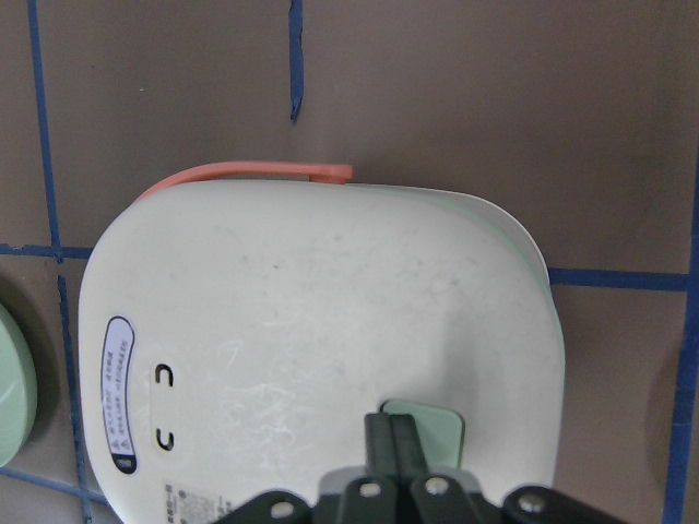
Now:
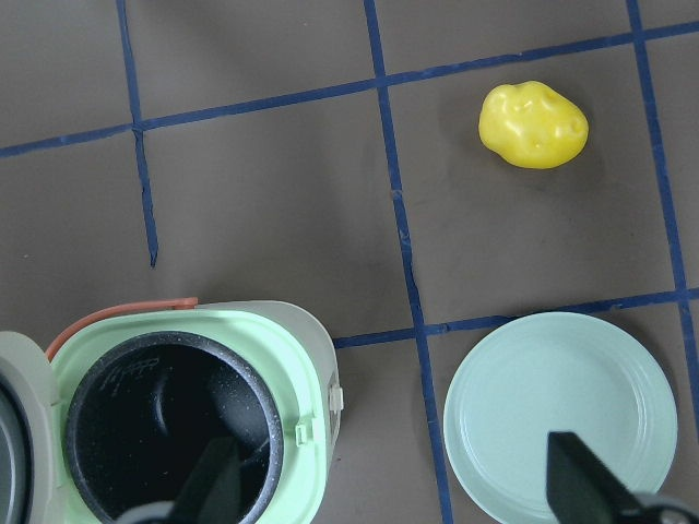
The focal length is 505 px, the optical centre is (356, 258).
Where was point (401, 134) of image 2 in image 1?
out of view
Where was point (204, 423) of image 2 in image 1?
hidden
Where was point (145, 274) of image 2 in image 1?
[282, 128]
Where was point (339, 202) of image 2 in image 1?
[599, 43]
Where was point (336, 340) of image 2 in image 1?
[550, 270]
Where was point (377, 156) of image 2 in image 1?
out of view
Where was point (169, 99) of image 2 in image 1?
out of view
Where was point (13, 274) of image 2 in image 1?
[128, 113]
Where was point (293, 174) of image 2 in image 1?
out of view
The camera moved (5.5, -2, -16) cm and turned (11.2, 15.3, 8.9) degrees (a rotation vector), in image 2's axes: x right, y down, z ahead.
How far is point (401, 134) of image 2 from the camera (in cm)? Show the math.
Match in image 1: out of view, so can't triangulate
Depth by eye: about 47.9 cm
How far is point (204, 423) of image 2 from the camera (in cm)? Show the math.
Match in image 1: hidden, so can't triangulate
Depth by eye: about 43.5 cm
